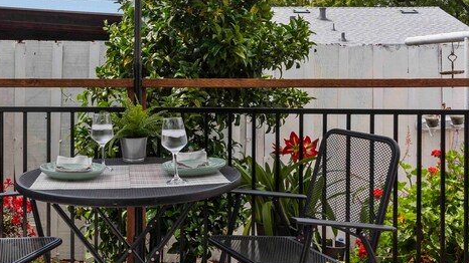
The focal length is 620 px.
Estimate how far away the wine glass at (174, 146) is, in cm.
234.6
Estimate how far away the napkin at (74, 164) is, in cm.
228.7
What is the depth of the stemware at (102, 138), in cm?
243.8
